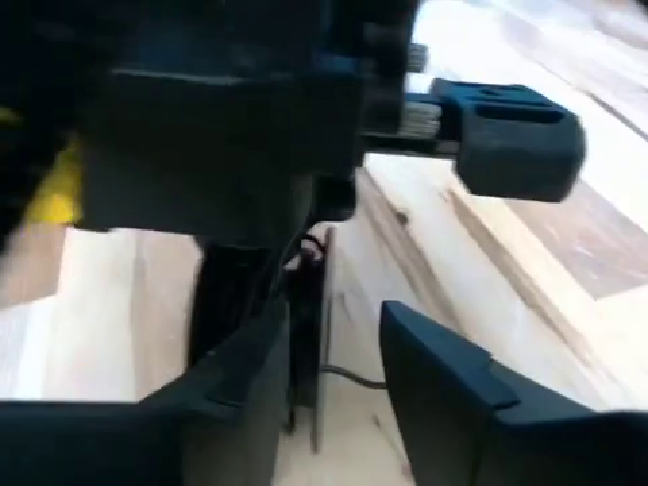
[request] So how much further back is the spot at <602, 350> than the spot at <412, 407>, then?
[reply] 7.3 centimetres.
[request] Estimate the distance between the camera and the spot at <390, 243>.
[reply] 20.5 centimetres.
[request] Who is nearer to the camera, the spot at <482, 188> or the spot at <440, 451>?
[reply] The spot at <440, 451>.
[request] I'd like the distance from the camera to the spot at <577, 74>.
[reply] 29.3 centimetres.
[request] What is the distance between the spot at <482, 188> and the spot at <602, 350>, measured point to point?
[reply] 9.1 centimetres.
